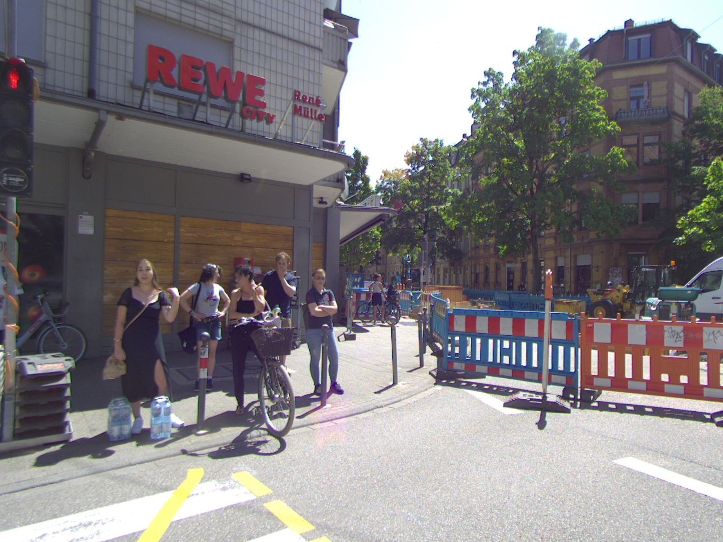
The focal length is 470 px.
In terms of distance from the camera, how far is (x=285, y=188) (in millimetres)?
10147

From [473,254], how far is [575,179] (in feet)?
74.0

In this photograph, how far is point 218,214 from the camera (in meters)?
9.36

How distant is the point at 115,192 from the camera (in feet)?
27.1

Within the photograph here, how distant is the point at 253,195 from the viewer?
9.75 meters

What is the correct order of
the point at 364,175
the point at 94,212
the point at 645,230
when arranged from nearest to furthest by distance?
1. the point at 94,212
2. the point at 645,230
3. the point at 364,175

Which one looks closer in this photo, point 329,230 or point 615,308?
point 329,230

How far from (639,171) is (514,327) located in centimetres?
2821

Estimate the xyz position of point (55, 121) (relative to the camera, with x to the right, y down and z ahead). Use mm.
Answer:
(-2725, -1279, 4317)

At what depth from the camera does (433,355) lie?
338 inches

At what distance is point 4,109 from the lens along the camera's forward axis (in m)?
4.21

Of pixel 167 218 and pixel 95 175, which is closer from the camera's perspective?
pixel 95 175

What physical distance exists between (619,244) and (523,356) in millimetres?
26148

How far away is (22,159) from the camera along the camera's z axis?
4.29m

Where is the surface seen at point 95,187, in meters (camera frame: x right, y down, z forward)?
(-4.47, -1.35, 8.11)

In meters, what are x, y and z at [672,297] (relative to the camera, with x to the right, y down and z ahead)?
(8.35, 0.70, 12.31)

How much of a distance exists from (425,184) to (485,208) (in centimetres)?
2483

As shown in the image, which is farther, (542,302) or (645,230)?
(645,230)

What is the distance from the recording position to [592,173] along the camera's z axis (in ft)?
92.0

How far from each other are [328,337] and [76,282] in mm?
4719

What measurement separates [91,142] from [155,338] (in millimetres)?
4793

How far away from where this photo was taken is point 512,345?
1060 centimetres

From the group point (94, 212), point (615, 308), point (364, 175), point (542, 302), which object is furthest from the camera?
point (364, 175)
